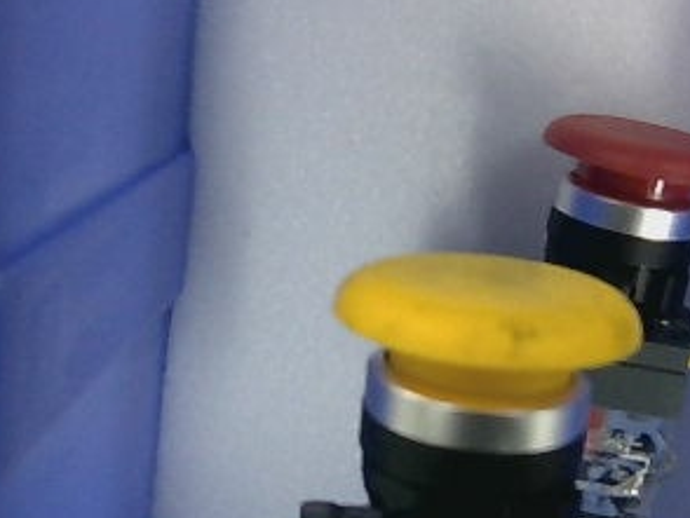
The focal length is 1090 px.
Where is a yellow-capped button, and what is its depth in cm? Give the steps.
Position in the image: (482, 329)
Edge pixels: (342, 319), (639, 343)
Span in pixels = √((639 - 342)² + (343 - 319)²) = 298 px
Actual span ≈ 4.1 cm
Depth = focal length · actual span / span in pixels = 1090 · 4.1 / 298 = 15.0 cm
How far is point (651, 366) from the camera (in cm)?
20.5
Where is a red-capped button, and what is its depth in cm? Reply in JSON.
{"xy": [637, 162], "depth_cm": 19.5}
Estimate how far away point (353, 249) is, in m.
0.241
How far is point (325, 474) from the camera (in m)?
0.253
